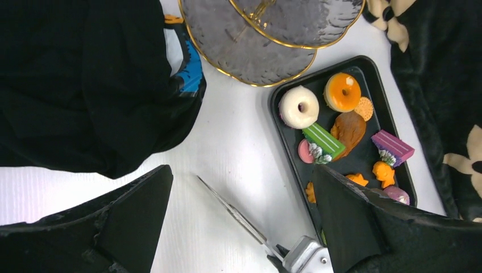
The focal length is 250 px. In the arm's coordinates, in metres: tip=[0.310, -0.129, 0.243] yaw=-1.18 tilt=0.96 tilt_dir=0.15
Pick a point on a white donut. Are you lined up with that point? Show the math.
White donut: at (298, 103)
Going straight down, the gripper lands at: (193, 156)
Gap right in the picture ≈ 0.163 m
Gap up in the picture ≈ 0.083 m
Picture right, in the arm's axes = (cos(yaw), sin(yaw)) = (cos(-1.18), sin(-1.18)) = (0.381, -0.925)
Picture up, in the arm's axes = (-sin(yaw), cos(yaw)) = (0.925, 0.381)
Move = gap right × picture right + gap up × picture up = 0.163 × (0.381, -0.925) + 0.083 × (0.925, 0.381) = (0.139, -0.119) m
Goal = tip + move = (0.310, -0.129) + (0.139, -0.119) = (0.449, -0.248) m
Distance to move = √(0.139² + (-0.119)²) = 0.183 m
Lined up (within 0.02 m)? 0.183 ≥ 0.02, so no
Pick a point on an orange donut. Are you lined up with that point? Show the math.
Orange donut: at (342, 94)
Going straight down, the gripper lands at: (193, 156)
Gap right in the picture ≈ 0.252 m
Gap up in the picture ≈ 0.105 m
Picture right, in the arm's axes = (cos(yaw), sin(yaw)) = (cos(-1.18), sin(-1.18)) = (0.381, -0.925)
Picture up, in the arm's axes = (-sin(yaw), cos(yaw)) = (0.925, 0.381)
Move = gap right × picture right + gap up × picture up = 0.252 × (0.381, -0.925) + 0.105 × (0.925, 0.381) = (0.193, -0.193) m
Goal = tip + move = (0.310, -0.129) + (0.193, -0.193) = (0.503, -0.322) m
Distance to move = √(0.193² + (-0.193)²) = 0.273 m
Lined up (within 0.02 m)? 0.273 ≥ 0.02, so no
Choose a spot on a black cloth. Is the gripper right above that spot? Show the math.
Black cloth: at (94, 113)
Going straight down, the gripper lands at: (193, 156)
Gap right in the picture ≈ -0.117 m
Gap up in the picture ≈ 0.050 m
Picture right, in the arm's axes = (cos(yaw), sin(yaw)) = (cos(-1.18), sin(-1.18)) = (0.381, -0.925)
Picture up, in the arm's axes = (-sin(yaw), cos(yaw)) = (0.925, 0.381)
Move = gap right × picture right + gap up × picture up = -0.117 × (0.381, -0.925) + 0.050 × (0.925, 0.381) = (0.002, 0.127) m
Goal = tip + move = (0.310, -0.129) + (0.002, 0.127) = (0.312, -0.002) m
Distance to move = √(0.002² + 0.127²) = 0.127 m
Lined up (within 0.02 m)? 0.127 ≥ 0.02, so no
